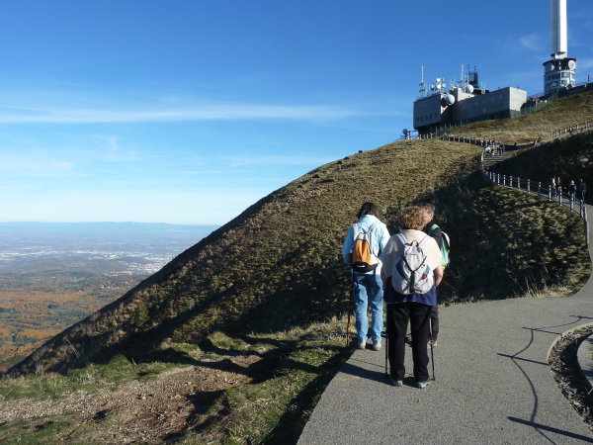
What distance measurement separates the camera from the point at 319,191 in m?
39.0

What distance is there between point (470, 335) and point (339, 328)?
2.64 metres

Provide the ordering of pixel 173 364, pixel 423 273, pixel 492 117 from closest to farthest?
1. pixel 423 273
2. pixel 173 364
3. pixel 492 117

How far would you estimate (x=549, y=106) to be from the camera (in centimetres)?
7044

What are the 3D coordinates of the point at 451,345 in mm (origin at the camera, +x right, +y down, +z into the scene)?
(2316, 1842, 6266)

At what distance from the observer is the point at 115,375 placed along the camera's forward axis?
7.60 m

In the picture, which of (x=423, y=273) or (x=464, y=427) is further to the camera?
(x=423, y=273)

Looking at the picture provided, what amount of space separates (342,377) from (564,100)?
275ft

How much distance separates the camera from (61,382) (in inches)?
297

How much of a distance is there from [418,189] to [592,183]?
39.4ft

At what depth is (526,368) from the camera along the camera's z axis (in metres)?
5.29

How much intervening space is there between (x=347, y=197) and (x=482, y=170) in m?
10.8

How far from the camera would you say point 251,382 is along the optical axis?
21.6 feet

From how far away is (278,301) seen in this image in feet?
69.4

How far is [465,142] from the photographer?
51.0 meters

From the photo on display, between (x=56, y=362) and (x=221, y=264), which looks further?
(x=221, y=264)

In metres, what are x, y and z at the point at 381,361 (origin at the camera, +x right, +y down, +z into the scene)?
(1.17, 1.92, 5.78)

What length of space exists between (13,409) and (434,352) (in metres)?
6.48

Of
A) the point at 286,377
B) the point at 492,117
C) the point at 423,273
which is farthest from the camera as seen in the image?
the point at 492,117

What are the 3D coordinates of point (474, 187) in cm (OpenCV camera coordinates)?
(1224, -241, 2872)

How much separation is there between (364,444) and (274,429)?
44.5 inches

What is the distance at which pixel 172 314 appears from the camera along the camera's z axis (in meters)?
23.6
